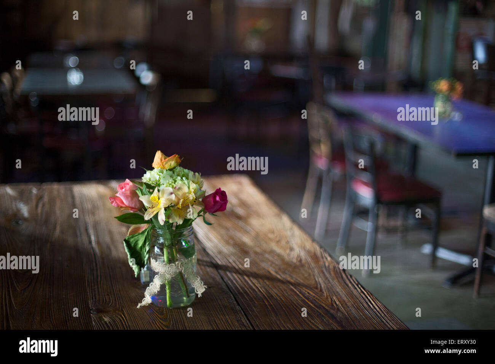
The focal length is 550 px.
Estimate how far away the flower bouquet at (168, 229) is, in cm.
131.5
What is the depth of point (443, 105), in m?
3.439
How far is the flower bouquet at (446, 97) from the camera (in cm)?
345.3
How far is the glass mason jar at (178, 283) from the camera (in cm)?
134.9
